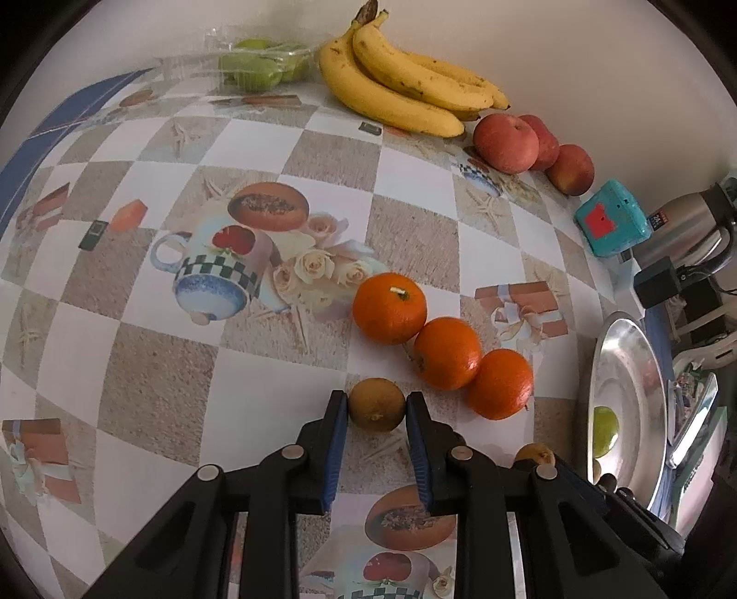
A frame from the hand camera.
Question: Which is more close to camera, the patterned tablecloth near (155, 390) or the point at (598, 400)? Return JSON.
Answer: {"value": "patterned tablecloth near (155, 390)"}

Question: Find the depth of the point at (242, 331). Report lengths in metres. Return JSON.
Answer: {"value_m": 0.132}

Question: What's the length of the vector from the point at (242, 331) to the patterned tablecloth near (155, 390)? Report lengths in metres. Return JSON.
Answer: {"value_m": 0.057}

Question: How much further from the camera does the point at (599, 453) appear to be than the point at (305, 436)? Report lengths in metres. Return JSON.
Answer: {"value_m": 0.052}

